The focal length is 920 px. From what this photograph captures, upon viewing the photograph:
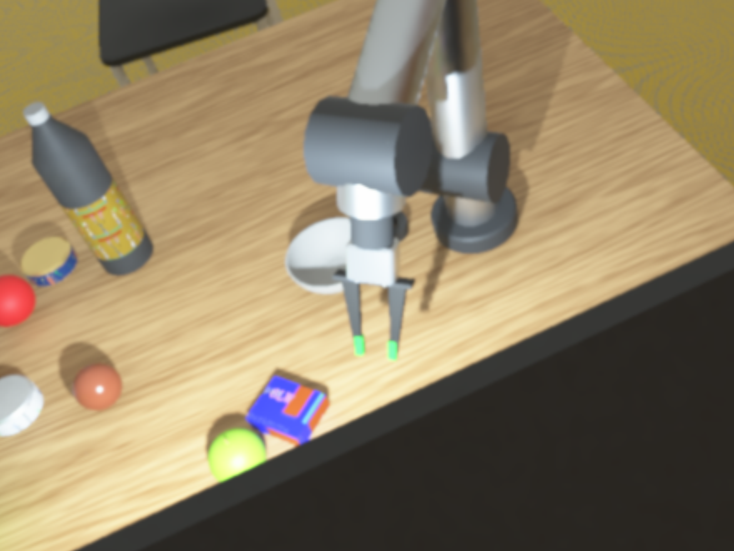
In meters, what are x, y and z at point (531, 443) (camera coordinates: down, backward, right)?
(0.116, -0.634, 0.114)

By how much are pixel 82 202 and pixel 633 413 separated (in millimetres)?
968

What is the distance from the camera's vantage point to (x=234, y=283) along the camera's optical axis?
1428 mm

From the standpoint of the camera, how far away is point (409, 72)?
99.2cm

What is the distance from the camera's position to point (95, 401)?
128.5 centimetres

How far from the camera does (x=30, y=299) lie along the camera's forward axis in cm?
145.8

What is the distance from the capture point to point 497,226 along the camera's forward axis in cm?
132.4

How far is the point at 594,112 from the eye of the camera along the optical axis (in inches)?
58.41

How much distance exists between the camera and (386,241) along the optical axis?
1.039 meters

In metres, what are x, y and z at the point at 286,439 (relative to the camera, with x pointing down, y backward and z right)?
(0.214, -1.209, -0.104)

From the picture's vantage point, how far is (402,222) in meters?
1.398

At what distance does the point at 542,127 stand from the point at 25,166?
971 mm

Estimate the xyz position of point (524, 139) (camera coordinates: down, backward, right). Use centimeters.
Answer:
(-22.3, -148.2, 25.9)

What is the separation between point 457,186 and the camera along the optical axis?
1.261m
